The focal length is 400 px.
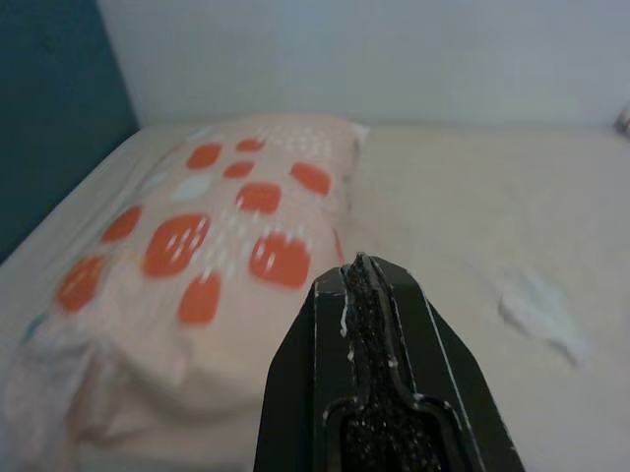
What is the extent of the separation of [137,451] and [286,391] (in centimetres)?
42.1

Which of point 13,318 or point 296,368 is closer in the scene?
point 296,368

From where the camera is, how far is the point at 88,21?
89.0cm

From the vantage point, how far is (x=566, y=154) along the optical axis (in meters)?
0.89

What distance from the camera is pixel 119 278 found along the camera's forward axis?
0.41 m

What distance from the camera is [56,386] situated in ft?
1.22

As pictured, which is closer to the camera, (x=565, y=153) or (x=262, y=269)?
(x=262, y=269)

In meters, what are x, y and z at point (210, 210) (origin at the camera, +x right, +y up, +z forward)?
(-0.128, 0.031, 0.471)

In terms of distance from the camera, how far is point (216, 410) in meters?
0.36

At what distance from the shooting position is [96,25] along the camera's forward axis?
921 millimetres

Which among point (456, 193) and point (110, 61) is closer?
point (456, 193)

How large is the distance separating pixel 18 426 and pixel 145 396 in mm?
138

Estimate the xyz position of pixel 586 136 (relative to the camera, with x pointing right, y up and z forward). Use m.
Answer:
(0.636, 0.242, 0.950)

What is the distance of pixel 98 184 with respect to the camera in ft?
2.91

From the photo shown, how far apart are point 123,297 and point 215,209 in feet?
0.46

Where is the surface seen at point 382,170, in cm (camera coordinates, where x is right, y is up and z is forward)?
(13.5, 14.2, 85.3)

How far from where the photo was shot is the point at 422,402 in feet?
0.20

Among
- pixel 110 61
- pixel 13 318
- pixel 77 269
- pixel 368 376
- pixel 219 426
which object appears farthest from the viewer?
pixel 110 61

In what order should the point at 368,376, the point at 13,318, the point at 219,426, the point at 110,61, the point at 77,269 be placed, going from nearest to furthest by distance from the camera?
the point at 368,376 → the point at 219,426 → the point at 77,269 → the point at 13,318 → the point at 110,61

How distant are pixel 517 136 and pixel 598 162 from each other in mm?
182

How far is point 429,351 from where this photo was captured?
0.07 meters

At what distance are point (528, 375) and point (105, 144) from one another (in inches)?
38.74

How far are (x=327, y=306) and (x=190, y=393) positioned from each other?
1.075ft
